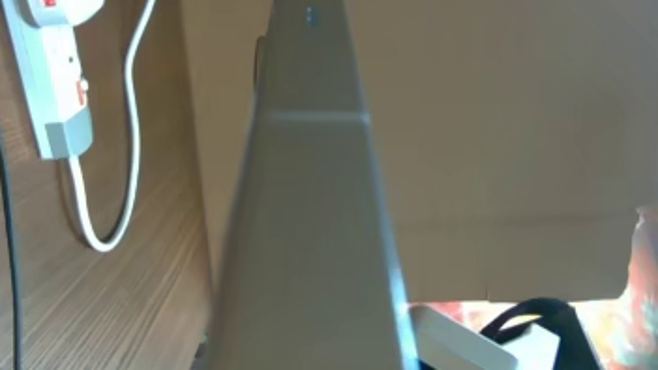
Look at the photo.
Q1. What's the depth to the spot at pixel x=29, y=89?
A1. 43.2 centimeters.

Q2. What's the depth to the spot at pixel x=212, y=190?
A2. 92.9 centimeters.

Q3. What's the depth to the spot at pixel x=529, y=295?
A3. 96.6 centimeters.

